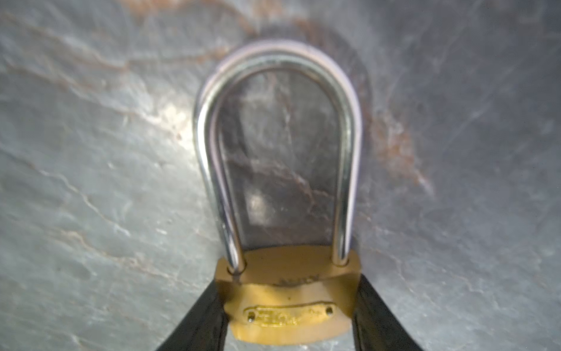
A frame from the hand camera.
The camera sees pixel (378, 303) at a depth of 68 mm.
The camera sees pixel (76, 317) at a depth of 117 mm.
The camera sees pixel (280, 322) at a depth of 79 mm.
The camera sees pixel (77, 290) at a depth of 104 mm.
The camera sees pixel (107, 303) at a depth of 110 mm.
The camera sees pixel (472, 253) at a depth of 88 mm.
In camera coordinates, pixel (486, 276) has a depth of 96 mm.
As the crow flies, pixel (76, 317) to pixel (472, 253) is 209 mm.
